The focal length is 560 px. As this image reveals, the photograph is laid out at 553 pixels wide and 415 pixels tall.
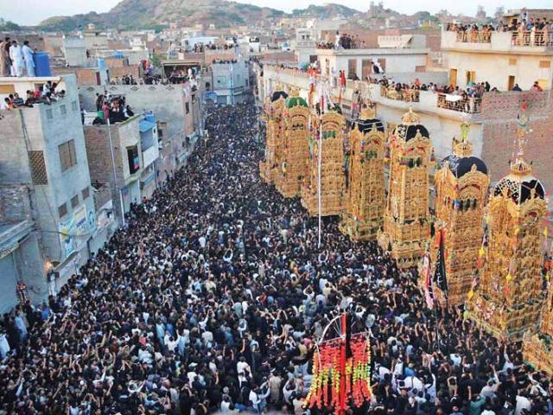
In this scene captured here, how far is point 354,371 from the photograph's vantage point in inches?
386

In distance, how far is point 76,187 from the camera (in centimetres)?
1870

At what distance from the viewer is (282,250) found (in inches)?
705

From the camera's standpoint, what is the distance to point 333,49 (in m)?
33.4

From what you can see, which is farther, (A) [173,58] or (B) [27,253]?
(A) [173,58]

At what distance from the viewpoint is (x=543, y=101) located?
19281mm

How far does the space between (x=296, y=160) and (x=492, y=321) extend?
47.1ft

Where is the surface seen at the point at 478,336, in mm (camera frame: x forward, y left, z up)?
(13273, -4797, -3071)

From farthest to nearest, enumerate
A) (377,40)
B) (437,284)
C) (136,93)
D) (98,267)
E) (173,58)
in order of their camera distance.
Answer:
(173,58) → (377,40) → (136,93) → (98,267) → (437,284)

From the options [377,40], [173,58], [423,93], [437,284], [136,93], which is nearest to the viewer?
[437,284]

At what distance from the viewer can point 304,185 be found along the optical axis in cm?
2480

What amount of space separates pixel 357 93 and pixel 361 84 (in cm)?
52

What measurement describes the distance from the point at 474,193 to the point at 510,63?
893cm

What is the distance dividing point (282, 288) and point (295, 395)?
434 centimetres

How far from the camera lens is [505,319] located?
42.4 ft

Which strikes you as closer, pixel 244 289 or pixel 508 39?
pixel 244 289

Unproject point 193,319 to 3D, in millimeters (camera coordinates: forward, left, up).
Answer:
(13602, 2010, -2726)

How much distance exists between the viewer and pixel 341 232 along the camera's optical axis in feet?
70.0

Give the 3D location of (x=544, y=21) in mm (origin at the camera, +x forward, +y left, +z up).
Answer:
(20859, -10024, 6957)

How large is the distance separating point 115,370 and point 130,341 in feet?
3.25

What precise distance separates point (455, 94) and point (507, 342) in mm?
10205

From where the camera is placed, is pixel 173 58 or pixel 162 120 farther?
pixel 173 58

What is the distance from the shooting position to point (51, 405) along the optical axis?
10.9 metres
